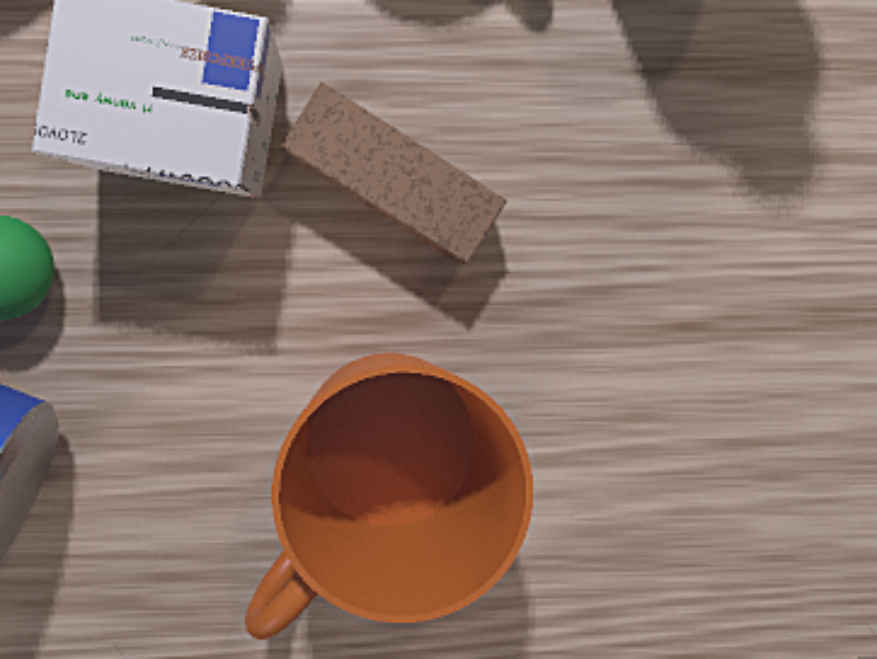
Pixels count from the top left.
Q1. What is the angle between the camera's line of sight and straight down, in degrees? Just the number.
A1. 9

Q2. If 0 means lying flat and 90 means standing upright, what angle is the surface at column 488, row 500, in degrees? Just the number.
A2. 85

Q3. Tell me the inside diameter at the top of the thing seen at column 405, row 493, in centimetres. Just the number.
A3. 8.0

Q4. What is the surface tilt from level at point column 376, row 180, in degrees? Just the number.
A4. 0

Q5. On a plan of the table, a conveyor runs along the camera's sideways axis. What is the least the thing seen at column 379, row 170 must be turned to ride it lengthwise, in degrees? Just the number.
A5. 32

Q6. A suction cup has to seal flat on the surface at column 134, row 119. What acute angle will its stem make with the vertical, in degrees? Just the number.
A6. 0

